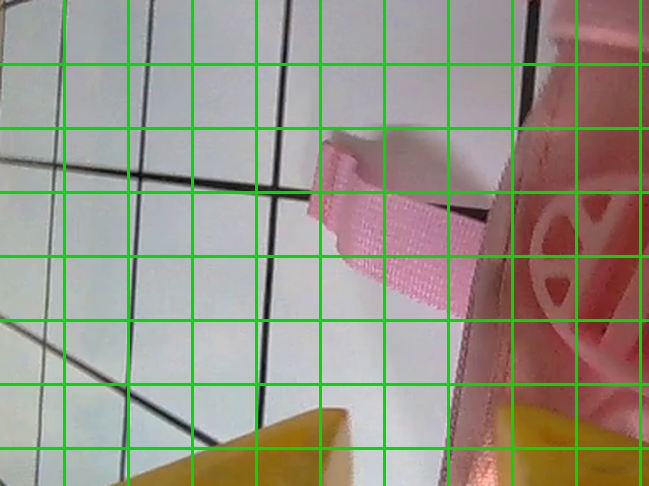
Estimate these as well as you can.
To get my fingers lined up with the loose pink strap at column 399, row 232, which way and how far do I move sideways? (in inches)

0.2 inches left

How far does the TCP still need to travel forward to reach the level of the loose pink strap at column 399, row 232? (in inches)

~4.0 inches

